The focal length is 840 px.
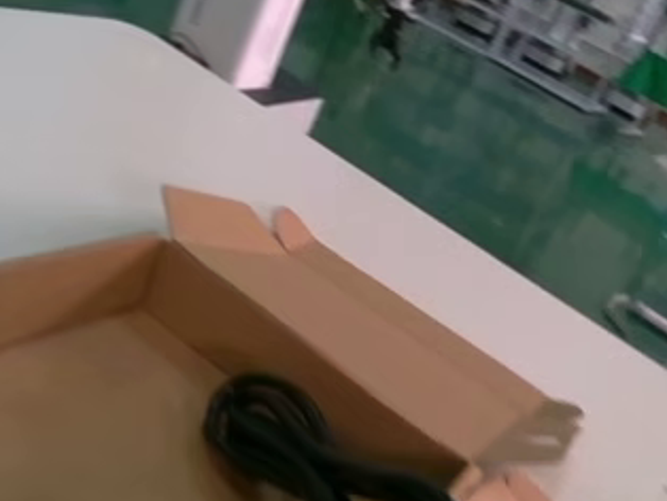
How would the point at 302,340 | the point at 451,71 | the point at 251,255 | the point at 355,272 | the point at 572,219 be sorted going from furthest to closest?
the point at 451,71
the point at 572,219
the point at 355,272
the point at 251,255
the point at 302,340

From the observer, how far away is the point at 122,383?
468 millimetres

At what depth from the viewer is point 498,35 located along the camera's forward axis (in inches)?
183.00

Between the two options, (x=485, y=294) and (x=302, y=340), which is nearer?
(x=302, y=340)

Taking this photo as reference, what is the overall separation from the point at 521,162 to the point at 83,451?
132.04 inches

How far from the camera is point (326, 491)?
1.215 feet

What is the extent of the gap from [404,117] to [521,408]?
308.7 centimetres

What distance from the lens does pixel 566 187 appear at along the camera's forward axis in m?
3.475

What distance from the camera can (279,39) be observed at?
2.243 metres

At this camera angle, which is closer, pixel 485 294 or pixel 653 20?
pixel 485 294

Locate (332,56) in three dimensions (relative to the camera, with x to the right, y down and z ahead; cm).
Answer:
(-0.1, -92.9, 396.9)

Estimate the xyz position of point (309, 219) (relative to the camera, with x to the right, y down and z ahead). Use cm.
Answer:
(-2.1, -2.8, 74.6)

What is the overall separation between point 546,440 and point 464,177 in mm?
2792

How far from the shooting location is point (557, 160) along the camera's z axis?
377.0cm

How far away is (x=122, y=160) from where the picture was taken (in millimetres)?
715

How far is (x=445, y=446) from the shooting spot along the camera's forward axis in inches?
17.41

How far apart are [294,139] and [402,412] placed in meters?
0.507

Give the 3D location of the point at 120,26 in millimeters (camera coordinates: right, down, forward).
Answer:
(-255, -270, 1016)

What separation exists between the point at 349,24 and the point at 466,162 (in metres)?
1.288

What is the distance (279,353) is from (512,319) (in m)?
0.296

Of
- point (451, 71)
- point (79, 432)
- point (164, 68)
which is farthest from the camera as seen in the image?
point (451, 71)

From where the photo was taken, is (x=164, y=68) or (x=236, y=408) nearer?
(x=236, y=408)

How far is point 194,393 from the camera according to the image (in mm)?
484
